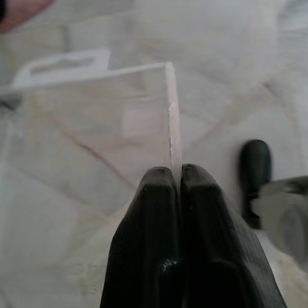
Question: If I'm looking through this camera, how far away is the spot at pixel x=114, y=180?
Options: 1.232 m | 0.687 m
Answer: 0.687 m

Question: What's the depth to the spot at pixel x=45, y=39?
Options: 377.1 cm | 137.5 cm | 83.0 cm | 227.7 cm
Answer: 83.0 cm

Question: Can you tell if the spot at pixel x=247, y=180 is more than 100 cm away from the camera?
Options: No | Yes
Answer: No

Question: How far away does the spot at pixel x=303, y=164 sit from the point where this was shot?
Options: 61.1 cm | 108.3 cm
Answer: 61.1 cm

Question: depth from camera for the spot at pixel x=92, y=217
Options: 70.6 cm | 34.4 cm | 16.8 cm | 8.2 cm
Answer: 70.6 cm

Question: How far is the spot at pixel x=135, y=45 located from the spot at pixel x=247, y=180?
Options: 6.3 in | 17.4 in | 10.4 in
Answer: 17.4 in

